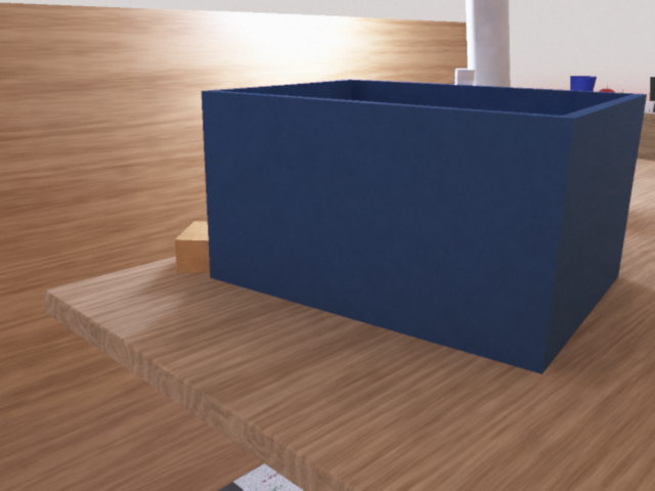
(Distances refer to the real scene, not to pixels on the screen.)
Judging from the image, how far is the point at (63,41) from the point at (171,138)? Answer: 25.3 centimetres.
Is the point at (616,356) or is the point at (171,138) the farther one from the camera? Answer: The point at (171,138).
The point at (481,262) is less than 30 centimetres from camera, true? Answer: No.
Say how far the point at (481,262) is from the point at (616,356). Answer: 15.9 centimetres.
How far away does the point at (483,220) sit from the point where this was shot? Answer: 55.9 centimetres.
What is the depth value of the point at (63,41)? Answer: 103.2 centimetres.
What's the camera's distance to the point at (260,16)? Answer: 129.3 centimetres.
